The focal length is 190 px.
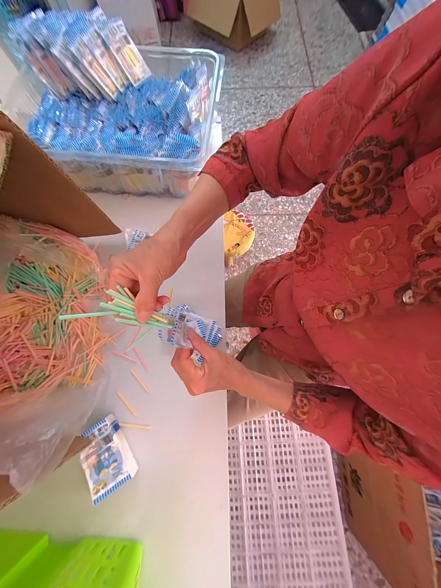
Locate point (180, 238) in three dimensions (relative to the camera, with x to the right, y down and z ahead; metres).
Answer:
(-0.050, -0.069, 0.238)

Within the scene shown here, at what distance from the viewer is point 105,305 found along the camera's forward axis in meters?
0.206

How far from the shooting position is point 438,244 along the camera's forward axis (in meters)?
0.146

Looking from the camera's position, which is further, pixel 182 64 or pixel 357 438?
pixel 182 64

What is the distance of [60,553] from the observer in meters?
0.287

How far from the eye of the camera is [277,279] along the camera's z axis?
0.429 metres

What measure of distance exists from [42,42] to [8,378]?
68.2 centimetres

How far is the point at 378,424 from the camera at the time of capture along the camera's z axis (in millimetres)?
251

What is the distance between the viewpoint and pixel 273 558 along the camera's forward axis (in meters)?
0.561

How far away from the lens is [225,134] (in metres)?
1.503

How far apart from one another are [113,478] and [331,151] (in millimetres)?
554

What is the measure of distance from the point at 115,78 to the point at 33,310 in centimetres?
56.2

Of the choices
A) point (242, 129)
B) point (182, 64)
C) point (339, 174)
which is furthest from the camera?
point (242, 129)

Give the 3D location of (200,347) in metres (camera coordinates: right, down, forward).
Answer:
(-0.030, 0.081, 0.288)

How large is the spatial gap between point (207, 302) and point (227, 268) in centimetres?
76.1

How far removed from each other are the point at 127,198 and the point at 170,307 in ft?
1.054

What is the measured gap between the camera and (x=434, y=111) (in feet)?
0.461

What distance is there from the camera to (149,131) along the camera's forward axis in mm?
456

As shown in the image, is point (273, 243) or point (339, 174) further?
point (273, 243)

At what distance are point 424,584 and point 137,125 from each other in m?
1.312

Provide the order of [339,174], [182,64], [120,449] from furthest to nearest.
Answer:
[182,64] > [120,449] > [339,174]

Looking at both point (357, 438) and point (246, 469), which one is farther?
point (246, 469)

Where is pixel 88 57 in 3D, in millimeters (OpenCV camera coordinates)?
(-288, -515, 417)
